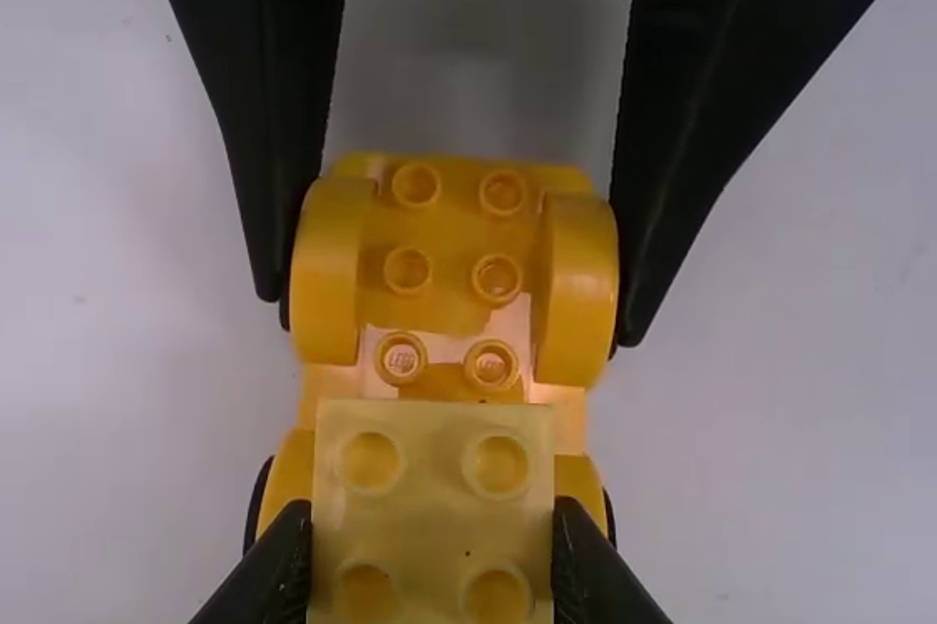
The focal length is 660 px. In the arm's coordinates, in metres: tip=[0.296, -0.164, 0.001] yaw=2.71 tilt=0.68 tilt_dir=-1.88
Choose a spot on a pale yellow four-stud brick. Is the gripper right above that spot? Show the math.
Pale yellow four-stud brick: at (435, 464)
Spot straight below the gripper: (419, 539)
Gap right in the picture ≈ 0.003 m
Gap up in the picture ≈ 0.010 m
Picture right, in the arm's axes = (cos(yaw), sin(yaw)) = (cos(2.71), sin(2.71)) = (-0.908, 0.418)
Picture up, in the arm's axes = (-sin(yaw), cos(yaw)) = (-0.418, -0.908)
Move = gap right * picture right + gap up * picture up = 0.003 * (-0.908, 0.418) + 0.010 * (-0.418, -0.908) = (-0.007, -0.008) m
Goal = tip + move = (0.296, -0.164) + (-0.007, -0.008) = (0.289, -0.172) m
Distance to move = sqrt((-0.007)^2 + (-0.008)^2) = 0.011 m
Lined up (within 0.02 m)? 0.011 < 0.02, so yes
